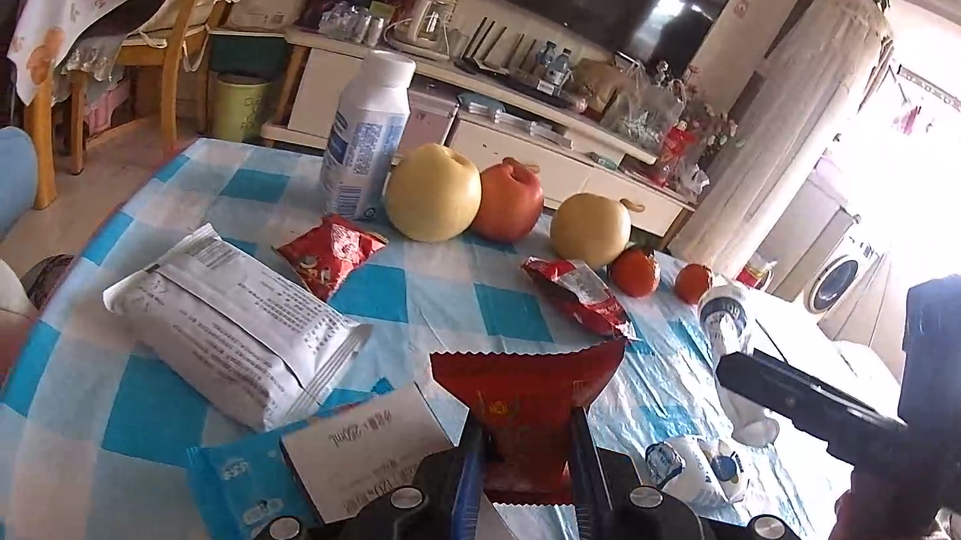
Moving the white bottle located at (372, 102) horizontally to reach the small red packet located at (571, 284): right or left?
Options: right | left
Answer: right
to bring the small red packet to the small red snack wrapper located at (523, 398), closer to camera or farther from camera?
Options: farther | closer
Answer: closer
Does the white bottle have to move farther from or closer to the camera to get to the small red snack wrapper?
Options: closer | farther
Answer: closer
in the photo, does the small red packet have to go down or up to get to the small red snack wrapper?
Options: down | up
Answer: down
So in this shot, is the small red snack wrapper right or left of the white bottle?
Options: left | right
Answer: right
